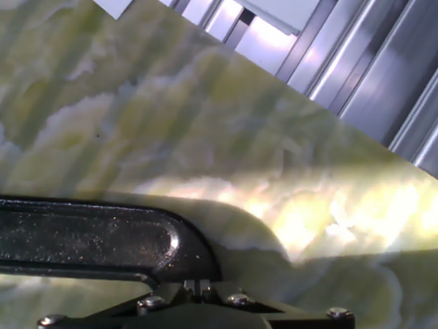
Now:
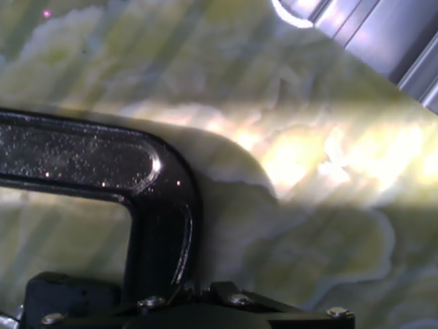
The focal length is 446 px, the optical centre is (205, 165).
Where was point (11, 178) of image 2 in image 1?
[34, 266]
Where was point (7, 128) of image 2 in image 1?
[27, 215]
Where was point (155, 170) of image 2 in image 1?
[173, 246]
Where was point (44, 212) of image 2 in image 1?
[64, 293]
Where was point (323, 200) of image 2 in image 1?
[333, 260]
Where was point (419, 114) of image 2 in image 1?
[412, 173]
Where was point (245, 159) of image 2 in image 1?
[257, 226]
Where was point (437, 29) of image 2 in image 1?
[421, 96]
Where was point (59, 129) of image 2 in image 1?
[79, 213]
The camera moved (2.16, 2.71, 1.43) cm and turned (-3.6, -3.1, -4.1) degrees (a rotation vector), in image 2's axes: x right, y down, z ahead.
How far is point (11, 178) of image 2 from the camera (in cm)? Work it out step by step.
Same point in image 1: (34, 266)
Lens distortion: small
Without the rotation = (34, 266) rotated by (3.6, 3.1, 4.1) degrees = (57, 224)
Shift in x = 57 - 11 = 46 px
Pixels from centre = 57 - 205 = -148 px
Depth = (focal length * move right - pixels from centre * move ahead) / shift = (446 * 2.16 - (-148) * 1.43) / 46 = (963.36 - (-211.64)) / 46 = 1175 / 46 = 25.5 cm
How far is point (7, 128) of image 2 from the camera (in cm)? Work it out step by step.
Same point in image 1: (27, 215)
Lens distortion: small
Without the rotation = (27, 215) rotated by (3.6, 3.1, 4.1) degrees = (53, 174)
Shift in x = 53 - 7 = 46 px
Pixels from centre = 53 - 205 = -152 px
Depth = (focal length * move right - pixels from centre * move ahead) / shift = (446 * 2.16 - (-152) * 1.43) / 46 = (963.36 - (-217.36)) / 46 = 1180.72 / 46 = 25.7 cm
